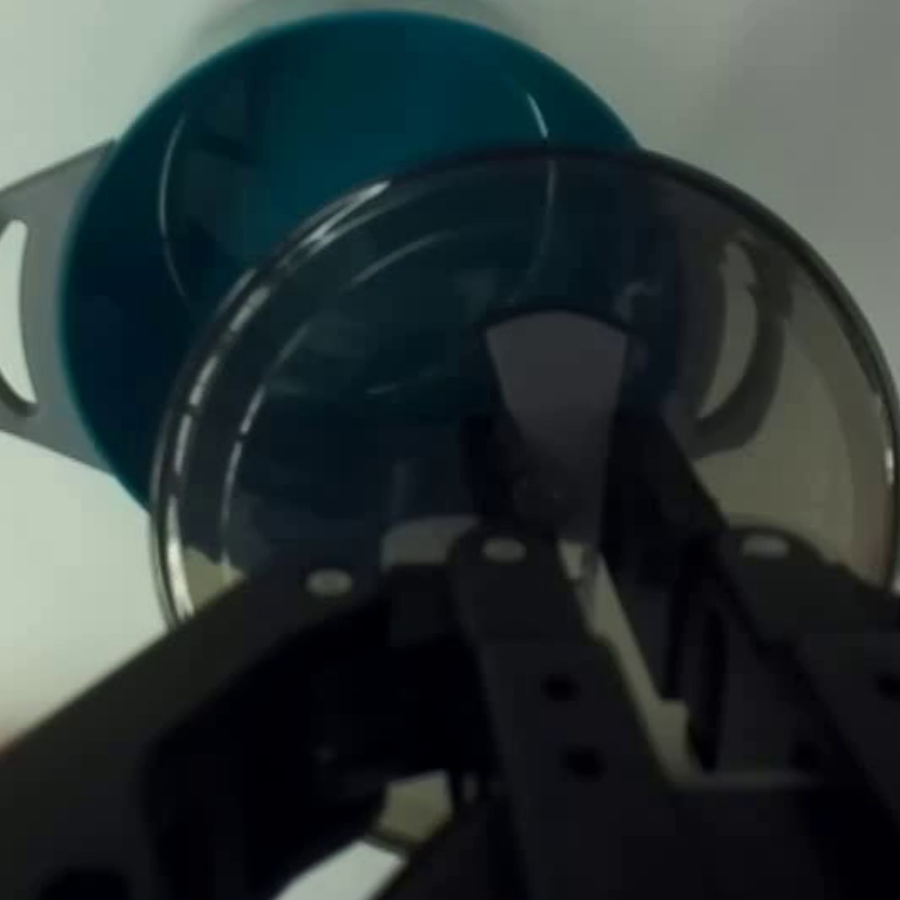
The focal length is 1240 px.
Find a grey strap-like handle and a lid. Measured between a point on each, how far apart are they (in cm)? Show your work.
Grey strap-like handle: at (34, 206), depth: about 21.5 cm
Lid: at (531, 296), depth: about 18.3 cm
Difference across the image: about 8.3 cm
Depth difference = 21.5 - 18.3 = 3.2 cm
Straight-line distance = sqrt(difference across the image^2 + depth difference^2) = sqrt(8.3^2 + 3.2^2) = 8.9 cm
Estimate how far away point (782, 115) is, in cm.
28.7
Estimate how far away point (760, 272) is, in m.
0.18
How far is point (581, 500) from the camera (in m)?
0.16
